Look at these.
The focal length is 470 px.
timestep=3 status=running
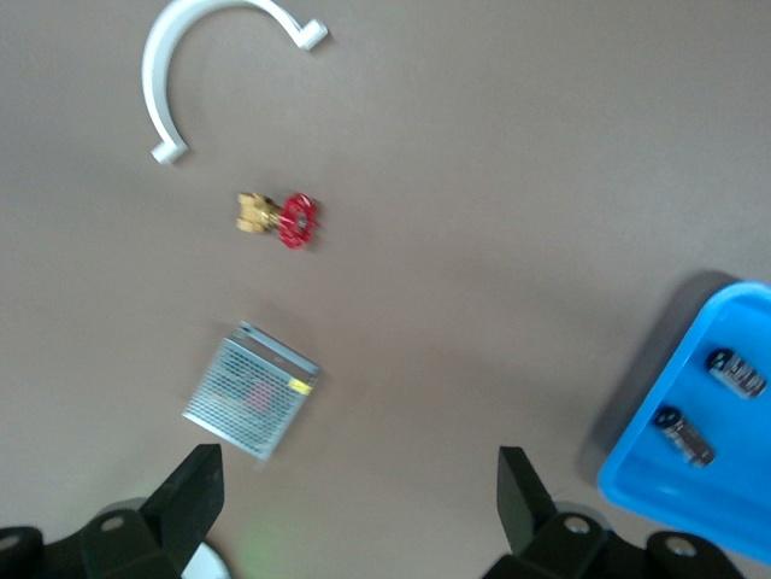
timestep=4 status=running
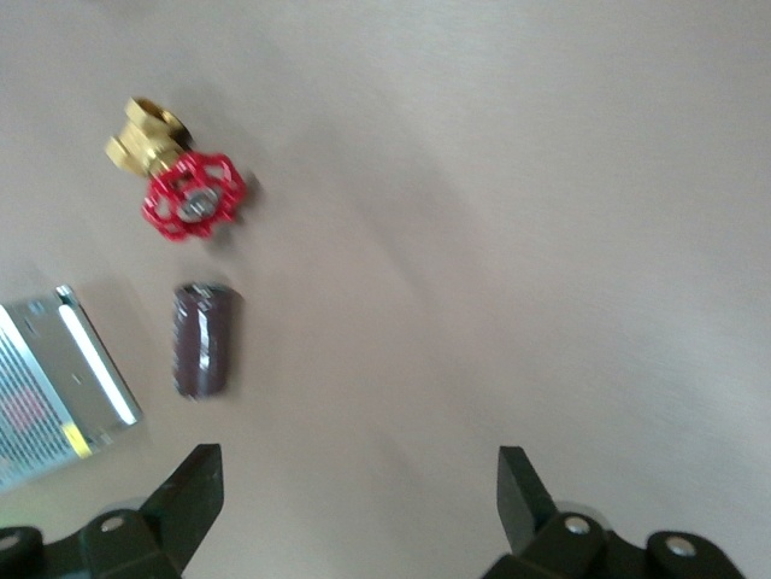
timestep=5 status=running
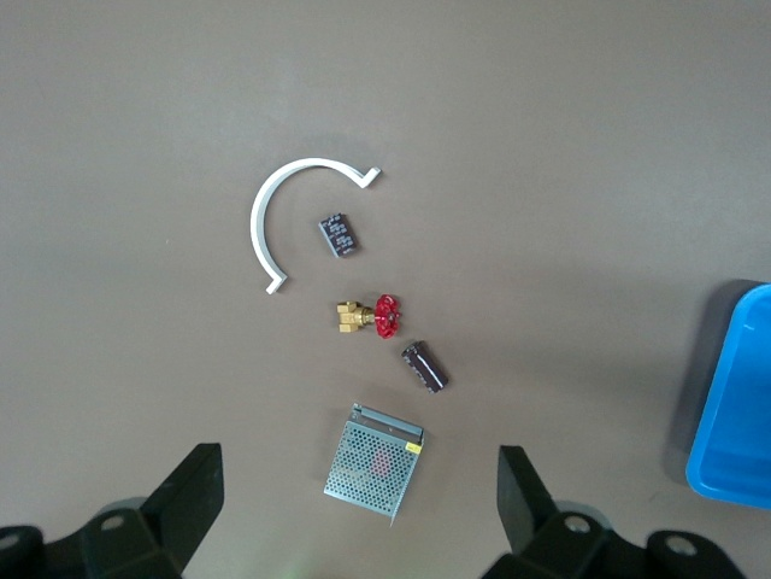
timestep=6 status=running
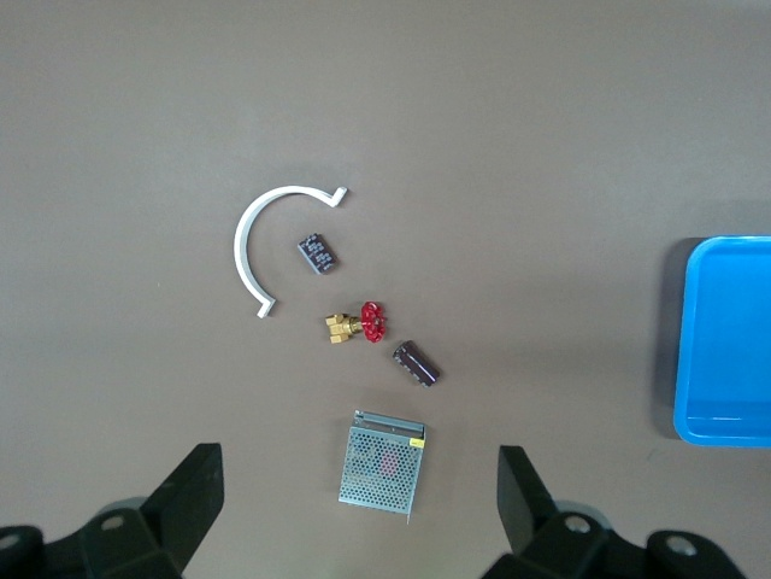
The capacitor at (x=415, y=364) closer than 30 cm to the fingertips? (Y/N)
N

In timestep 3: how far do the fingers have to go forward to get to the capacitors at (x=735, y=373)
That'd be 27.5 cm.

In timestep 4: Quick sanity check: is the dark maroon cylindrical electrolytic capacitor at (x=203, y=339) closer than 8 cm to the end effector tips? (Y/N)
N

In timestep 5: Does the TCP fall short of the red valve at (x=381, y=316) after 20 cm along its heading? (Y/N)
Y

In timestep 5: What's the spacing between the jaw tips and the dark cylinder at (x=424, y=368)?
roughly 41.2 cm

